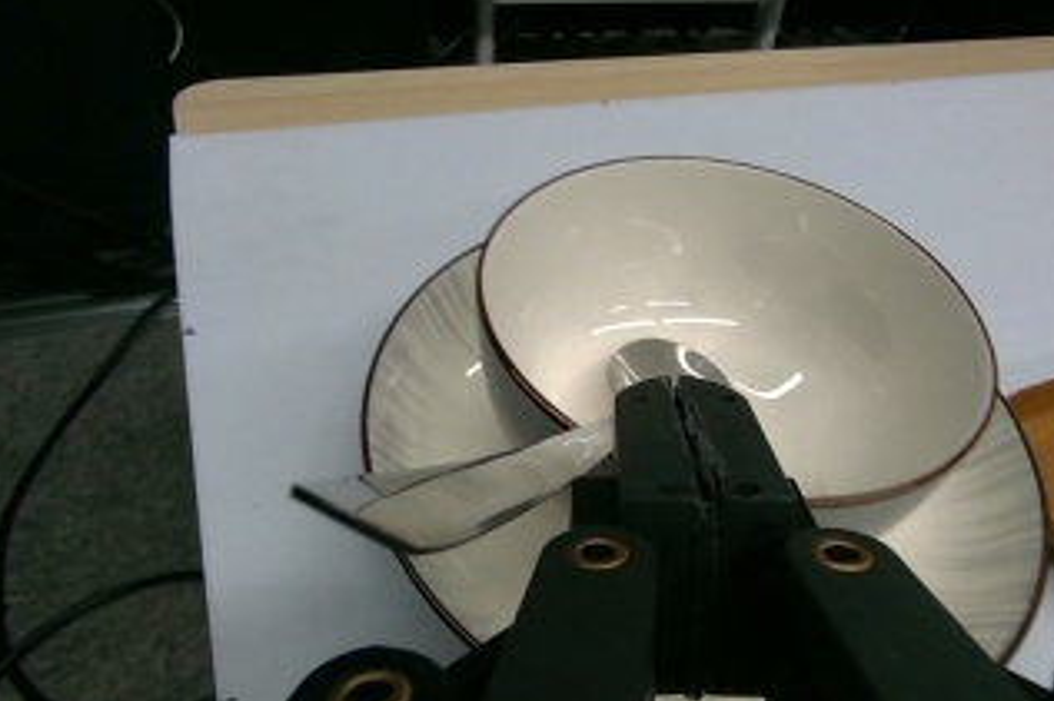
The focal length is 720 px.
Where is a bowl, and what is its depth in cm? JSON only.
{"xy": [713, 254], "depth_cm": 20.7}
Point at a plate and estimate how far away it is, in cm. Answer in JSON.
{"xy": [447, 413], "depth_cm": 20.0}
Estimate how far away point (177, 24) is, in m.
1.197
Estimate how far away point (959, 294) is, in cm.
17.2
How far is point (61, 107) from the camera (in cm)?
105.5
